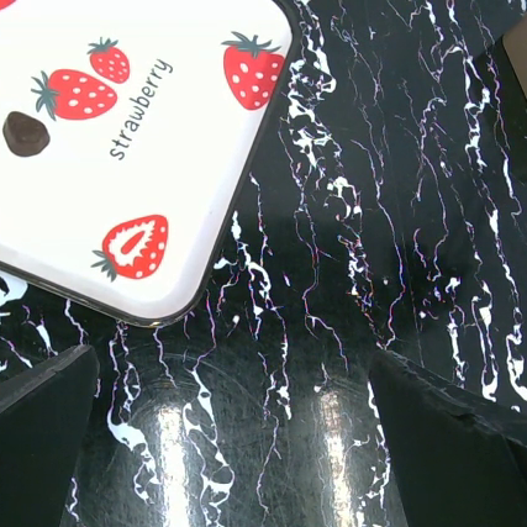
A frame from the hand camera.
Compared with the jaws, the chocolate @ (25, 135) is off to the left.
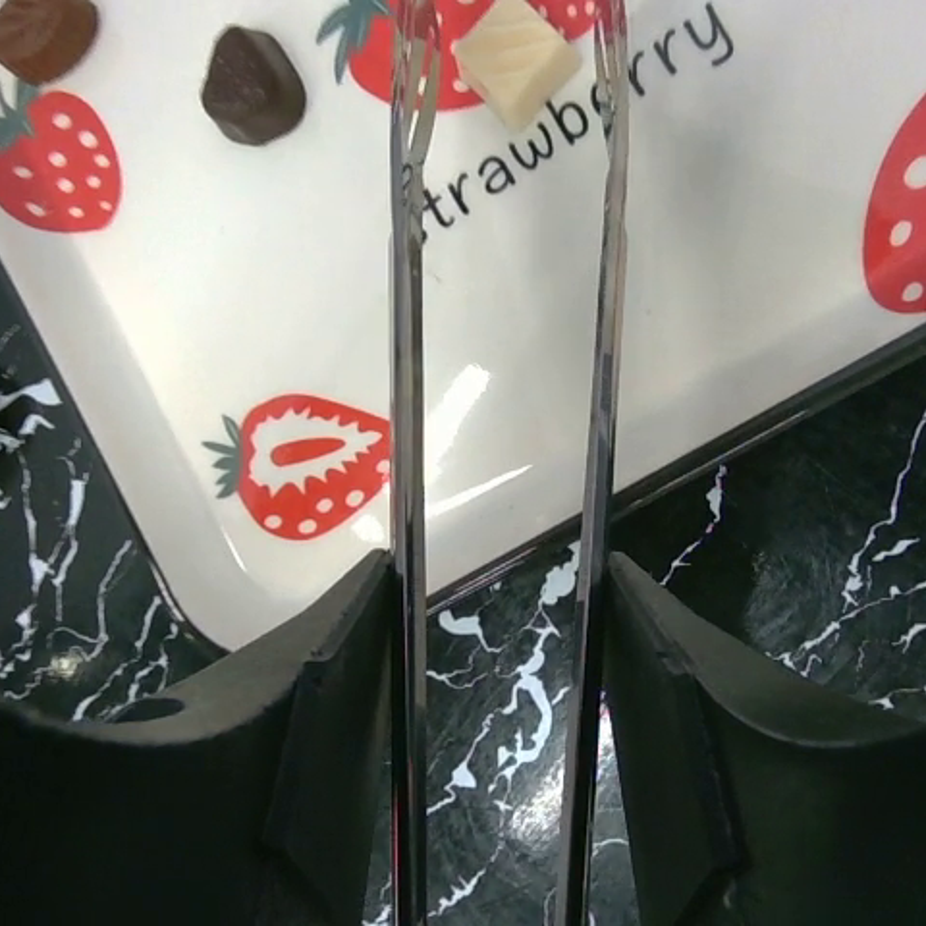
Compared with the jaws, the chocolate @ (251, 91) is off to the left.
